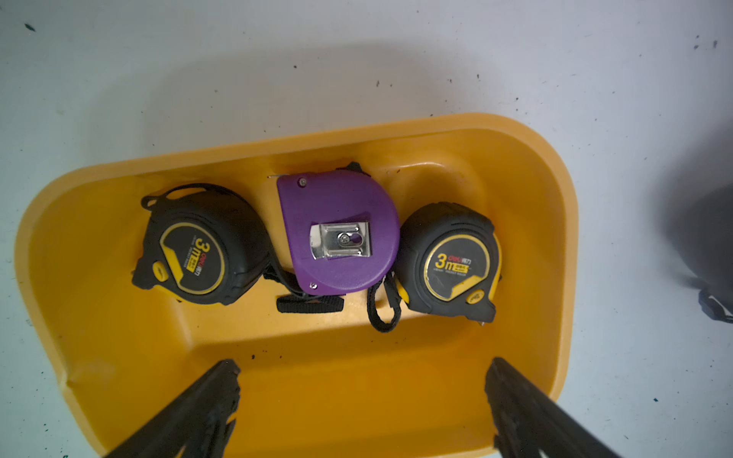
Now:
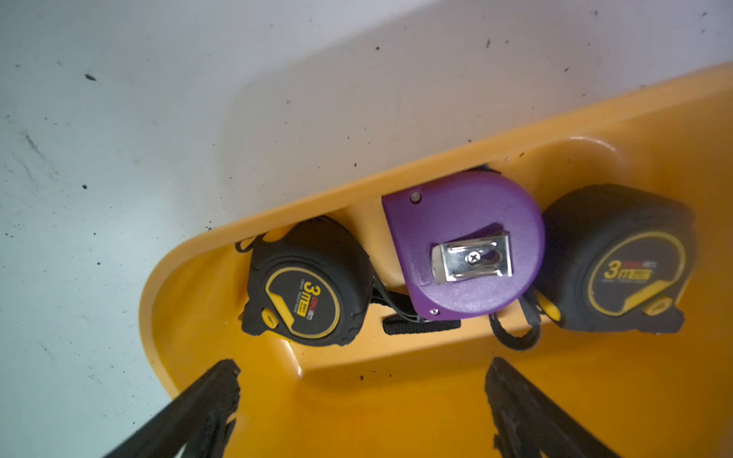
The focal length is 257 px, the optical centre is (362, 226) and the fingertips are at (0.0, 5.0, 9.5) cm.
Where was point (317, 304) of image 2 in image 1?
[206, 260]
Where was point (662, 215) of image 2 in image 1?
[471, 223]
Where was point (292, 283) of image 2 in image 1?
[185, 238]
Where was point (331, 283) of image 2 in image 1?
[220, 241]
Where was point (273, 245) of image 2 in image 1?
[174, 202]
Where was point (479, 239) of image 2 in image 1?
[348, 223]
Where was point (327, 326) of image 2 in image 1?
[212, 282]
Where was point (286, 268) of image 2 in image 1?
[181, 223]
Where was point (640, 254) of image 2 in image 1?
[459, 251]
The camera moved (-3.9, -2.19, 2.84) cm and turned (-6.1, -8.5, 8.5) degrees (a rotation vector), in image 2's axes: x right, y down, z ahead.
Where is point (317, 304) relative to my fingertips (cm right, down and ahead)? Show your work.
Same point in image 1: (206, 260)
Lens distortion: small
Without the rotation = (206, 260) rotated by (6.1, 8.5, -8.5) degrees = (260, 249)
Disparity in x = 260 - 317 = -57 px
Pixels from centre = 260 - 362 = -102 px
Depth = (focal length * move right - pixels from centre * move ahead) / disparity = (257 * (-3.9) - (-102) * 2.84) / (-57) = (-1002.3 - (-289.68)) / (-57) = -712.62 / (-57) = 12.5 cm
Right of the camera: about -2.2 cm
Down from the camera: about 3.5 cm
Offset = (right, down, depth) - fingertips = (-2.2, 3.5, 12.5) - (0.0, 5.0, 9.5) = (-2.2, -1.5, 3.0) cm
Would the fingertips close on that exact spot? no
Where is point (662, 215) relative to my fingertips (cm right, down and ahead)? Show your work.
Same point in image 1: (471, 223)
Lens distortion: small
Without the rotation = (471, 223) rotated by (6.1, 8.5, -8.5) degrees = (517, 174)
Disparity in x = 517 - 662 = -145 px
Pixels from centre = 517 - 362 = 155 px
Depth = (focal length * move right - pixels from centre * move ahead) / disparity = (257 * (-3.9) - 155 * 2.84) / (-145) = (-1002.3 - 440.2) / (-145) = -1442.5 / (-145) = 9.9 cm
Right of the camera = (x - centre x) * depth / focal length = (662 - 362) * 9.9 / 257 = 11.6 cm
Down from the camera = (y - centre y) * depth / focal length = (215 - 226) * 9.9 / 257 = -0.4 cm
Offset = (right, down, depth) - fingertips = (11.6, -0.4, 9.9) - (0.0, 5.0, 9.5) = (11.6, -5.4, 0.4) cm
Would the fingertips close on that exact spot? no
